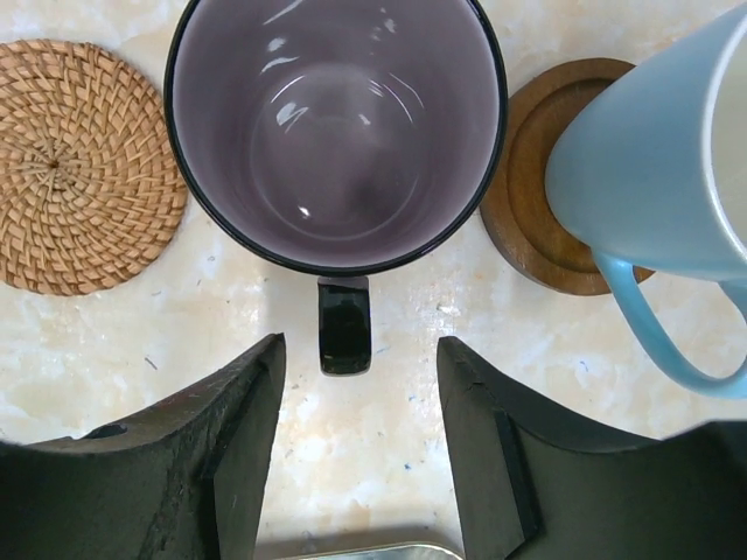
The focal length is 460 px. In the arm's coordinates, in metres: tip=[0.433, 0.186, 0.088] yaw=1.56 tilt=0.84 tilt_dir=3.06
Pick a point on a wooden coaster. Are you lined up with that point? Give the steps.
Wooden coaster: pixel (525, 230)
Going straight down, the gripper lands at: (361, 345)
Error right in the picture: about 0.083 m
Error up in the picture: about 0.044 m
Picture right, in the arm's axes = (cos(yaw), sin(yaw)) = (cos(1.56), sin(1.56)) = (0.011, 1.000)
Picture up, in the arm's axes = (-sin(yaw), cos(yaw)) = (-1.000, 0.011)
Move = error right * picture right + error up * picture up = 0.083 * (0.011, 1.000) + 0.044 * (-1.000, 0.011) = (-0.043, 0.083) m
Goal = tip + move = (0.433, 0.186) + (-0.043, 0.083) = (0.390, 0.269) m
Distance to move = sqrt((-0.043)^2 + 0.083^2) = 0.093 m
Lined up (within 0.02 m)? 0.093 >= 0.02, so no
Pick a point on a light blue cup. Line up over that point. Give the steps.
Light blue cup: pixel (647, 175)
Going straight down, the gripper lands at: (361, 345)
Error right in the picture: about 0.085 m
Error up in the picture: about 0.054 m
Picture right, in the arm's axes = (cos(yaw), sin(yaw)) = (cos(1.56), sin(1.56)) = (0.011, 1.000)
Picture up, in the arm's axes = (-sin(yaw), cos(yaw)) = (-1.000, 0.011)
Move = error right * picture right + error up * picture up = 0.085 * (0.011, 1.000) + 0.054 * (-1.000, 0.011) = (-0.053, 0.086) m
Goal = tip + move = (0.433, 0.186) + (-0.053, 0.086) = (0.380, 0.272) m
Distance to move = sqrt((-0.053)^2 + 0.086^2) = 0.101 m
Lined up before the move (within 0.02 m)? 0.101 >= 0.02, so no
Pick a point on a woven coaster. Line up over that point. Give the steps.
Woven coaster: pixel (95, 191)
Going straight down, the gripper lands at: (361, 345)
Error right in the picture: about -0.112 m
Error up in the picture: about 0.058 m
Picture right, in the arm's axes = (cos(yaw), sin(yaw)) = (cos(1.56), sin(1.56)) = (0.011, 1.000)
Picture up, in the arm's axes = (-sin(yaw), cos(yaw)) = (-1.000, 0.011)
Move = error right * picture right + error up * picture up = -0.112 * (0.011, 1.000) + 0.058 * (-1.000, 0.011) = (-0.059, -0.111) m
Goal = tip + move = (0.433, 0.186) + (-0.059, -0.111) = (0.374, 0.075) m
Distance to move = sqrt((-0.059)^2 + (-0.111)^2) = 0.126 m
Lined up before the move (within 0.02 m)? 0.126 >= 0.02, so no
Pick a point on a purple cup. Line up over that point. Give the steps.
Purple cup: pixel (339, 125)
Going straight down, the gripper lands at: (361, 345)
Error right in the picture: about -0.007 m
Error up in the picture: about 0.085 m
Picture right, in the arm's axes = (cos(yaw), sin(yaw)) = (cos(1.56), sin(1.56)) = (0.011, 1.000)
Picture up, in the arm's axes = (-sin(yaw), cos(yaw)) = (-1.000, 0.011)
Move = error right * picture right + error up * picture up = -0.007 * (0.011, 1.000) + 0.085 * (-1.000, 0.011) = (-0.085, -0.006) m
Goal = tip + move = (0.433, 0.186) + (-0.085, -0.006) = (0.348, 0.180) m
Distance to move = sqrt((-0.085)^2 + (-0.006)^2) = 0.085 m
Lined up before the move (within 0.02 m)? 0.085 >= 0.02, so no
